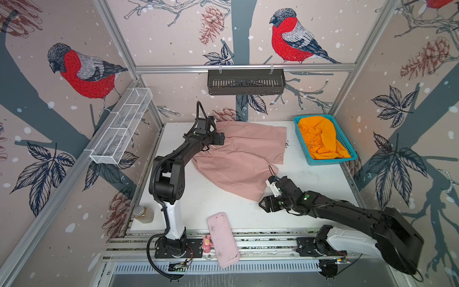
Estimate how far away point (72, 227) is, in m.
0.602
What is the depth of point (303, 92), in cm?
109.9
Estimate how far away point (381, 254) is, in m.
0.445
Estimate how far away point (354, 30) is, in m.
0.827
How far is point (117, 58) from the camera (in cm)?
86.1
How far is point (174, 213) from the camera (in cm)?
57.0
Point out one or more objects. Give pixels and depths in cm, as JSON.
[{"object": "teal plastic basket", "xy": [322, 141], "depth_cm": 101.9}, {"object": "aluminium frame crossbar", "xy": [352, 68], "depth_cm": 93.7}, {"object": "white wire mesh shelf", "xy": [108, 149], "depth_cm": 70.6}, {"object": "pink tray", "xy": [225, 247], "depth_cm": 72.3}, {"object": "black hanging wire basket", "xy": [221, 82], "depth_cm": 95.2}, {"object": "small pink toy figure", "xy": [207, 245], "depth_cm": 73.1}]
